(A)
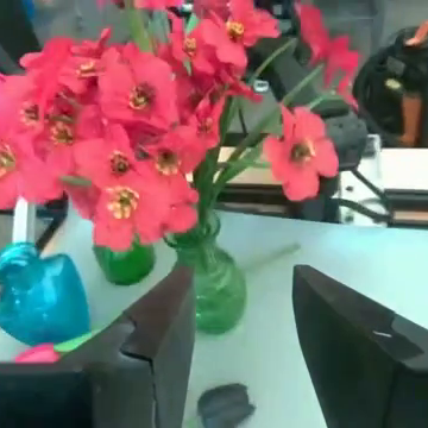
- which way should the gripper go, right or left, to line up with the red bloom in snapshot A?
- Left.
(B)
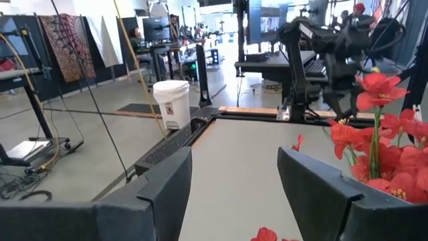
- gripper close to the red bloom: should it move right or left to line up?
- Right.
